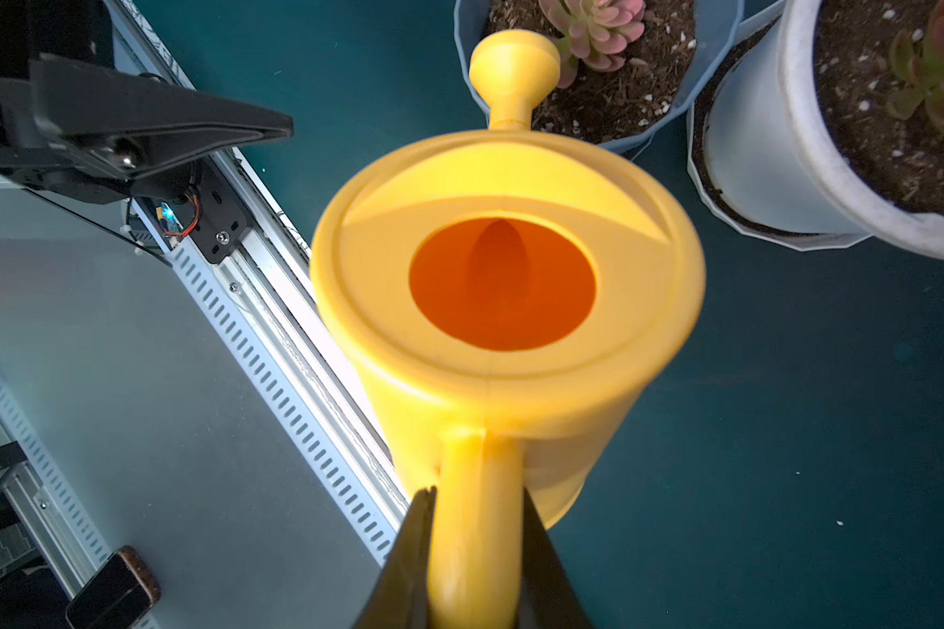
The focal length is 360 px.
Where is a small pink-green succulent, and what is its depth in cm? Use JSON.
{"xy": [599, 25], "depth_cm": 20.5}
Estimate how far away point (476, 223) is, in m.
0.094
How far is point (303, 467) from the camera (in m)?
0.402
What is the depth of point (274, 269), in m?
0.386
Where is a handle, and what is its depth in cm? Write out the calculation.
Pixel: (476, 531)
Edges: (431, 539), (522, 542)
Size in the image = sqrt((522 - 431)^2 + (542 - 539)^2) = 91 px
Actual size: about 1.4 cm
Distance = focal length * actual size / size in the image = 360 * 1.4 / 91 = 5.5 cm
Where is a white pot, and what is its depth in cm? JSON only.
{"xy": [783, 177], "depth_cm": 21.8}
